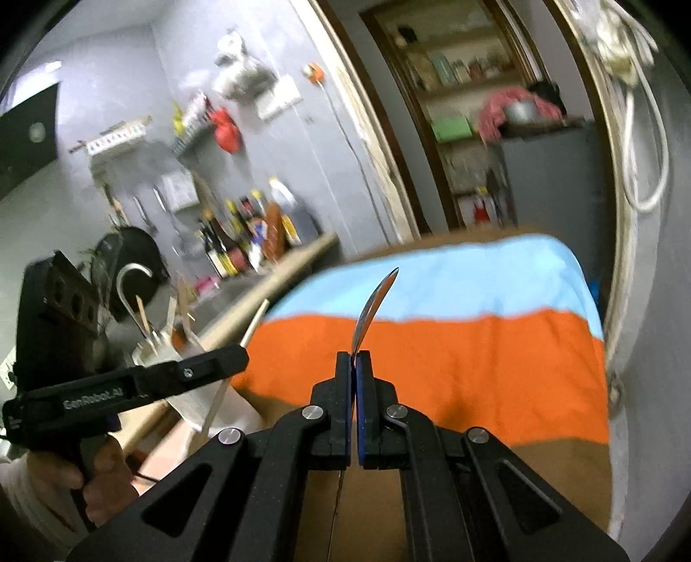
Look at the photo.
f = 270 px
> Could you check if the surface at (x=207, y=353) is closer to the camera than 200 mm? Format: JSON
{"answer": true}
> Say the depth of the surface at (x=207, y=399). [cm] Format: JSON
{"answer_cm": 23.4}
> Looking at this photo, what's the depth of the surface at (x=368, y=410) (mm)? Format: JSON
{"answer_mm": 82}
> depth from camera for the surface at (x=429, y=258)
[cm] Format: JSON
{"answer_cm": 41.5}
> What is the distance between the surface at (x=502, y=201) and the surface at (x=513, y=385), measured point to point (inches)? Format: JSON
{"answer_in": 56.7}
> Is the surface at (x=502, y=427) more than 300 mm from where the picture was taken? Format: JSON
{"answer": false}
